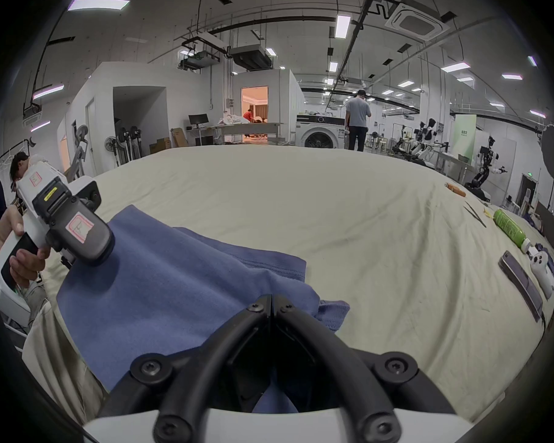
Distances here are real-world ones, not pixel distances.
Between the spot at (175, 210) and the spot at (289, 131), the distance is 692.6 centimetres.
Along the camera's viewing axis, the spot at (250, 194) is 31.8 centimetres out.
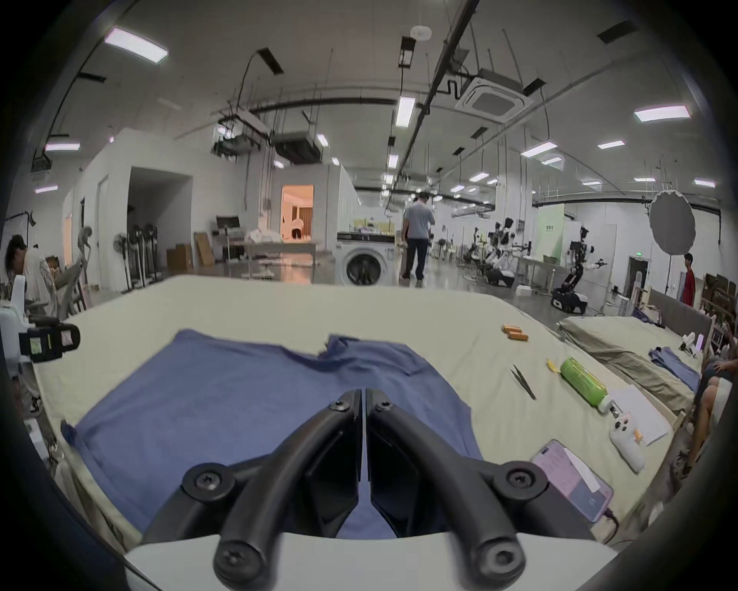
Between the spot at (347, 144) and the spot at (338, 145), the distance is 39.3 centimetres.
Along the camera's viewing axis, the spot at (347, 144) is 764.0 centimetres out.
